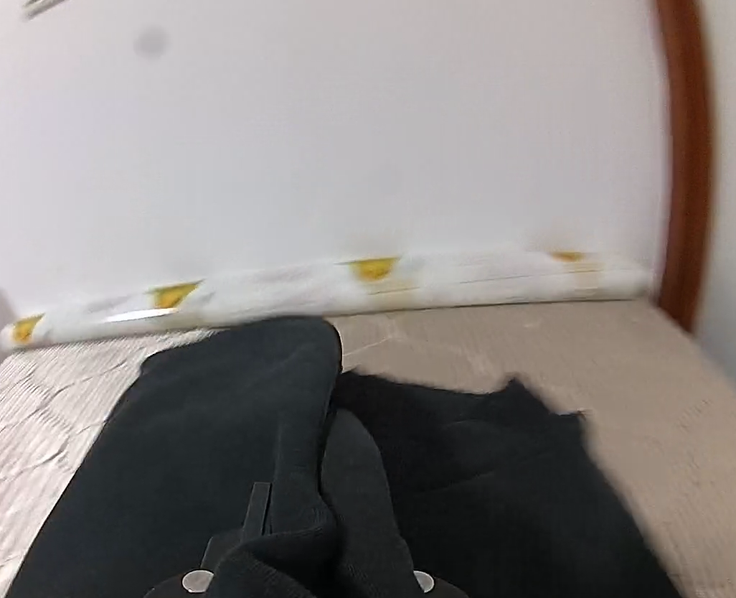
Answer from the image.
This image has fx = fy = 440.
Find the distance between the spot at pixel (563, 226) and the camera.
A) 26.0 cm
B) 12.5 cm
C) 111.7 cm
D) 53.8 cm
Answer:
D)
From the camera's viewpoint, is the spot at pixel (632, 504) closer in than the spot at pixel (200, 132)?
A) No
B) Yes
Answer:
B)
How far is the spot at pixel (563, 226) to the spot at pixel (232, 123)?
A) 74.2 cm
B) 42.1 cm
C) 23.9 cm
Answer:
B)
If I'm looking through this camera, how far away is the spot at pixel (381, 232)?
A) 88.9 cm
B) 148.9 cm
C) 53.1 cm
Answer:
C)
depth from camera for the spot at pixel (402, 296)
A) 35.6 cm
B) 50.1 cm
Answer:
B)
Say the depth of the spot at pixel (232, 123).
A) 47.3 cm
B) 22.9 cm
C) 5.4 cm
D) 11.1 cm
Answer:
A)
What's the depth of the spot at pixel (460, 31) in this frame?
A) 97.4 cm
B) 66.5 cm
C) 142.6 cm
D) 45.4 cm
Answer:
D)
